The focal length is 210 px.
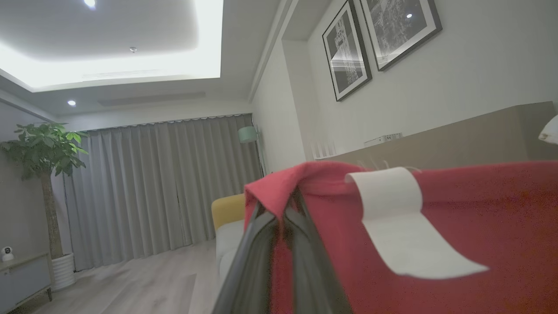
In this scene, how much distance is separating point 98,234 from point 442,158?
4.247 meters

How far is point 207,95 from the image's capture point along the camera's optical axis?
144.53 inches

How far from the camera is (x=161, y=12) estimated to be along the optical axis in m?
2.030

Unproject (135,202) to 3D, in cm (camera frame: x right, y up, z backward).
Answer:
(-228.4, -73.1, -332.2)

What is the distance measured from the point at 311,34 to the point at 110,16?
1.922m

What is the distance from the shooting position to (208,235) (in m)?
3.550

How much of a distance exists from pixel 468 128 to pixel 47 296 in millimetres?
3711

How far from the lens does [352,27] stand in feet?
5.183

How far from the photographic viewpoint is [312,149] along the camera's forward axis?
211.3 centimetres

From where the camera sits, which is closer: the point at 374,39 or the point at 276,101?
the point at 374,39

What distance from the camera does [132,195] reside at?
3.326 m

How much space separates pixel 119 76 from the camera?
2.744 metres

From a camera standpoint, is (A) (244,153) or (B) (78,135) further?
(A) (244,153)

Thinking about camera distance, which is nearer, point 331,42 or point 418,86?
point 418,86

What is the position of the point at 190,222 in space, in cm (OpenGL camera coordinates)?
(-147.1, -109.8, -350.8)

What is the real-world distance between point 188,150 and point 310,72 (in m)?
2.494

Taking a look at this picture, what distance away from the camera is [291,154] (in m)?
2.445
